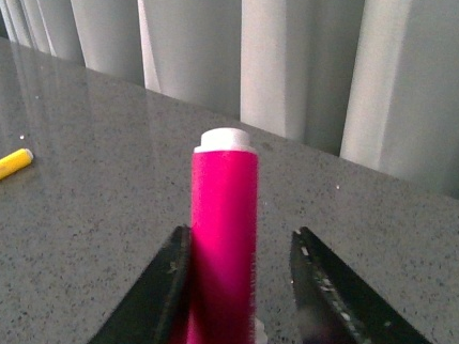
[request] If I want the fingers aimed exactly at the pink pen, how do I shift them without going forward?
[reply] 0.2 centimetres to the left, 2.1 centimetres up
